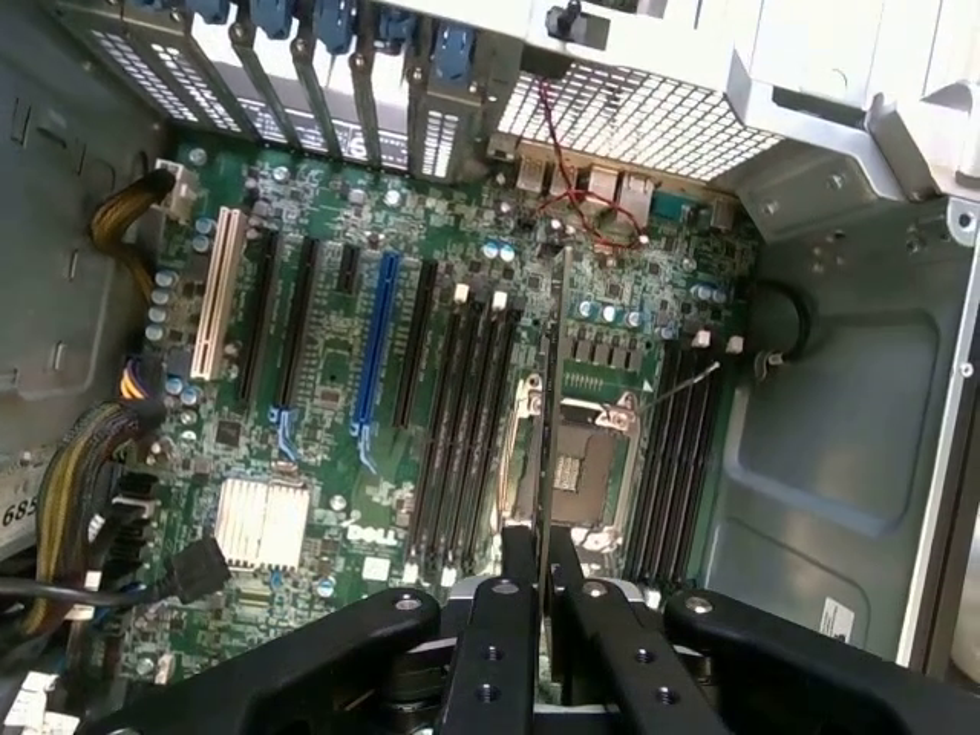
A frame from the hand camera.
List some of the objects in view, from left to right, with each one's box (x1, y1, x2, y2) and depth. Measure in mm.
1. black yellow cable bundle: [18, 403, 144, 637], 227 mm
2. black yellow cable bundle: [89, 168, 176, 302], 240 mm
3. green motherboard: [101, 138, 756, 683], 315 mm
4. black yellow cable bundle: [119, 360, 150, 401], 273 mm
5. black cable connector: [126, 398, 167, 435], 249 mm
6. black cable connector: [158, 537, 231, 603], 268 mm
7. silver heatsink: [214, 479, 309, 570], 310 mm
8. red wire: [537, 78, 643, 248], 316 mm

